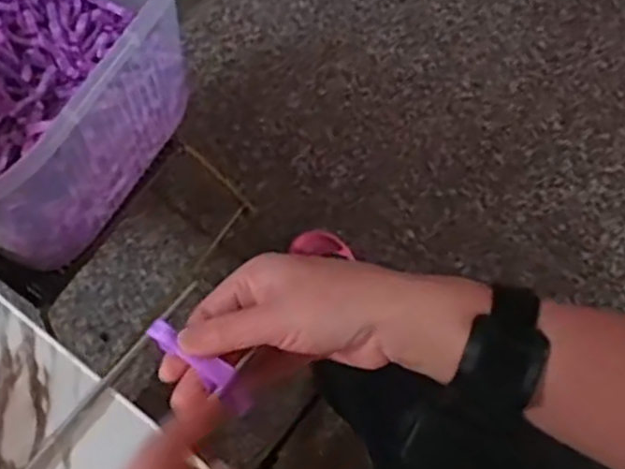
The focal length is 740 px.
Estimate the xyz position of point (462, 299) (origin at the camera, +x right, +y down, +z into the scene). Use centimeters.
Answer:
(7.0, 3.0, 34.9)

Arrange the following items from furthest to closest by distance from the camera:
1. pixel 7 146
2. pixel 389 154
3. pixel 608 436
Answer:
pixel 389 154 > pixel 7 146 > pixel 608 436

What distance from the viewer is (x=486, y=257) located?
1194mm

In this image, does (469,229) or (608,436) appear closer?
(608,436)

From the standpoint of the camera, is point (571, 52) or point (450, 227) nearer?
point (450, 227)

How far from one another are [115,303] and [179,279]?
0.11 meters

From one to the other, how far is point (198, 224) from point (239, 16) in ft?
1.47

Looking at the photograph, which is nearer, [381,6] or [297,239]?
[297,239]

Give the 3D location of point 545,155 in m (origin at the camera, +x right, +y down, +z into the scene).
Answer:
(0.399, -0.134, 1.278)

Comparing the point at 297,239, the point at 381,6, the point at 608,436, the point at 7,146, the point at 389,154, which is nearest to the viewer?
the point at 608,436

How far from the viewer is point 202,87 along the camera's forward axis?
1.36 metres

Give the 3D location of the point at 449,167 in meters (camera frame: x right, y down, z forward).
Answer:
(0.234, -0.115, 1.271)

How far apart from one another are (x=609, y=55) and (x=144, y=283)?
3.027 feet

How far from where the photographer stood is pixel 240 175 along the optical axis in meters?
1.24

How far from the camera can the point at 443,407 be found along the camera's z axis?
357 millimetres

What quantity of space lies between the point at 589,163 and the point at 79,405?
3.580 feet

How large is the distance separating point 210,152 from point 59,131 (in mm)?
670

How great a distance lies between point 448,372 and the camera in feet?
1.17

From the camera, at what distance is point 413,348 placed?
1.167ft

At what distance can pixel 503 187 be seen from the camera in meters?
1.25

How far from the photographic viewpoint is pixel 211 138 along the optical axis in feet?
4.28

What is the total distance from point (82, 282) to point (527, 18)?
944 mm

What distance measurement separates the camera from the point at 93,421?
1.216 feet
